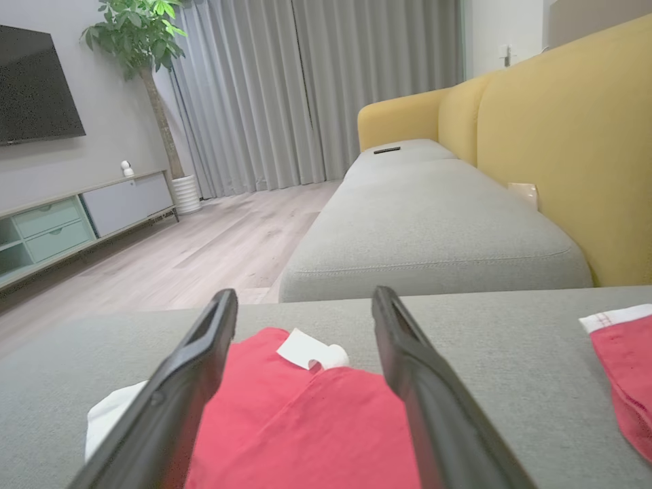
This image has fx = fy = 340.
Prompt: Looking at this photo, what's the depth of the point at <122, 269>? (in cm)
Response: 199.1 centimetres.

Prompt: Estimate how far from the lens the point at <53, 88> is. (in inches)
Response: 89.5 inches.

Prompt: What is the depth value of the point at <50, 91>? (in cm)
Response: 225.0 centimetres.

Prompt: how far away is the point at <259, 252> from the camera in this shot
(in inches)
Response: 73.4 inches.

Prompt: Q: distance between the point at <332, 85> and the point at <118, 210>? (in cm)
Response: 239.1 centimetres.

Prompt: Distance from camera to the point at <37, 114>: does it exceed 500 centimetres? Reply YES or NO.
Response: NO.

